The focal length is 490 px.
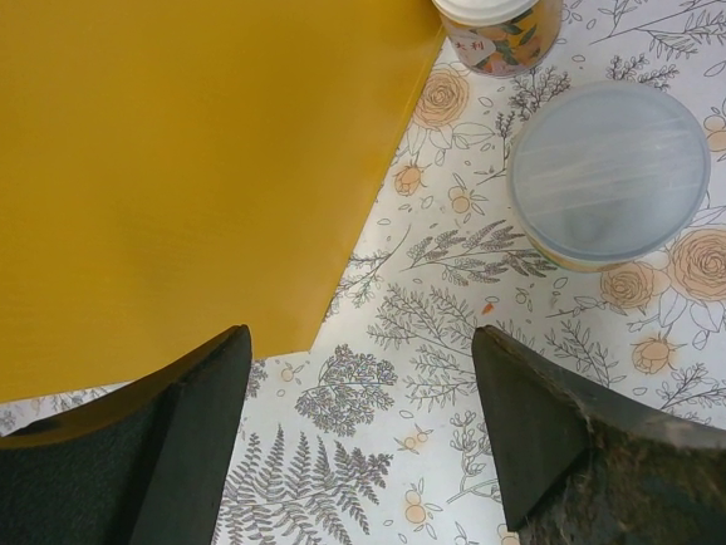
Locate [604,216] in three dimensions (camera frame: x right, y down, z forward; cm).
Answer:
(9.8, -2.3, 19.7)

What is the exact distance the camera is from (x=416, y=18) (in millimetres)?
271

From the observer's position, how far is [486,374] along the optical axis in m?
0.135

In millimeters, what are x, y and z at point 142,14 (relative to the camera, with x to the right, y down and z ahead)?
(-61, -71, 135)

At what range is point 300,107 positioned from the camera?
215mm

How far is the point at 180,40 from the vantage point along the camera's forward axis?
14.9 cm

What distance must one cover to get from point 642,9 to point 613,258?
171 mm

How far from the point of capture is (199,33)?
6.05 inches

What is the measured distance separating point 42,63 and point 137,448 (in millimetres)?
99

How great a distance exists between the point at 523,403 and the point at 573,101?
151 millimetres

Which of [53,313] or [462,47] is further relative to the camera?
[462,47]

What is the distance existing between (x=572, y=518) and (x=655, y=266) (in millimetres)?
224

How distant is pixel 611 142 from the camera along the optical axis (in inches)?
7.75

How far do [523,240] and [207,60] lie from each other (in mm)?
201

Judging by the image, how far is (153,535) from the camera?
81 millimetres

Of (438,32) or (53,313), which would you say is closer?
(53,313)

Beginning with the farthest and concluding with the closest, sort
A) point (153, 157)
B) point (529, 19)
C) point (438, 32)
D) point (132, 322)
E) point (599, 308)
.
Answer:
point (438, 32) > point (599, 308) > point (529, 19) > point (132, 322) > point (153, 157)

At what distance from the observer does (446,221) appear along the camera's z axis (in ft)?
1.005

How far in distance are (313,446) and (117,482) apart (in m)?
0.275

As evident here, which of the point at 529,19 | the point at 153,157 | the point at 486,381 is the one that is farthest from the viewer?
the point at 529,19

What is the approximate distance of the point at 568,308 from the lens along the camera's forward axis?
27.7 cm

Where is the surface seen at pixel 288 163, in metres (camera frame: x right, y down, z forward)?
(-0.034, -0.049, 0.224)

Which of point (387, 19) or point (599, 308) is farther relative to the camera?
point (599, 308)
